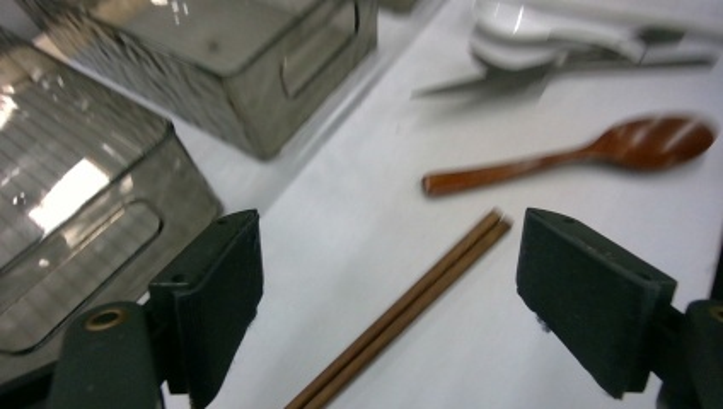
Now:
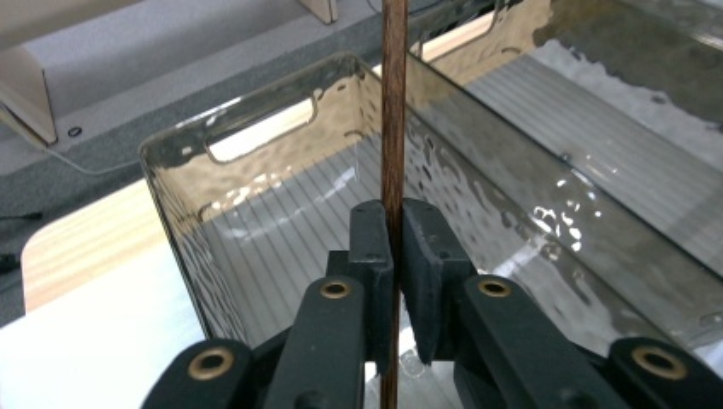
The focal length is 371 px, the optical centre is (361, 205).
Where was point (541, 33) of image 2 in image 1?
out of view
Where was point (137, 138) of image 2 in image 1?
out of view
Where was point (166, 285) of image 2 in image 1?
out of view
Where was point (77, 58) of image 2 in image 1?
out of view
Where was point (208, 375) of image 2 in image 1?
on the gripper
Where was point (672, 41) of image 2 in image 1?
out of view
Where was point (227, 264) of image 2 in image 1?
out of view
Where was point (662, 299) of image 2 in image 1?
[218, 107]
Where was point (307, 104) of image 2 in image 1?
out of view
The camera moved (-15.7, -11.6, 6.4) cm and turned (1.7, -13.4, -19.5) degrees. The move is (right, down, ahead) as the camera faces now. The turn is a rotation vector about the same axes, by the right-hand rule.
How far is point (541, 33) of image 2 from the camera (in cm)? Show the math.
Same point in image 1: out of view, so can't triangulate
Depth by eye: about 33.4 cm
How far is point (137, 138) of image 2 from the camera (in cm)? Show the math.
Same point in image 1: out of view, so can't triangulate
Depth by eye: about 133.7 cm
